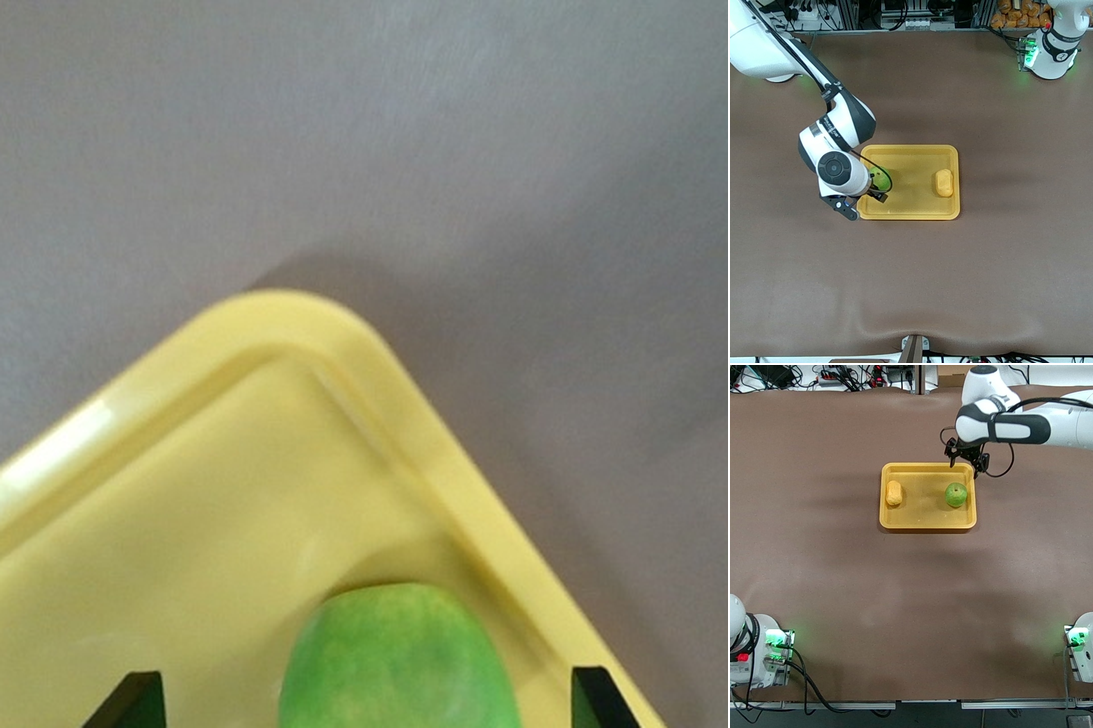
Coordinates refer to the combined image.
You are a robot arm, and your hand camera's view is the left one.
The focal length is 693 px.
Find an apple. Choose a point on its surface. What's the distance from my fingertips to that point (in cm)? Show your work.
Where the fingertips would meet: at (368, 682), depth ≈ 16.4 cm
Apple: at (401, 714), depth ≈ 19.0 cm
Ahead = object depth − fingertip depth = 19.0 − 16.4 = 2.6 cm
Right of the fingertips ≈ 0.7 cm
Down from the fingertips ≈ 1.9 cm
Distance = √(ahead² + right² + down²) = √(2.6² + 0.7² + 1.9²) = 3.3 cm
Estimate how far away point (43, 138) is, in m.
0.195
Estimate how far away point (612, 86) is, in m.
0.206
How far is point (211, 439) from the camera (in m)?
0.226
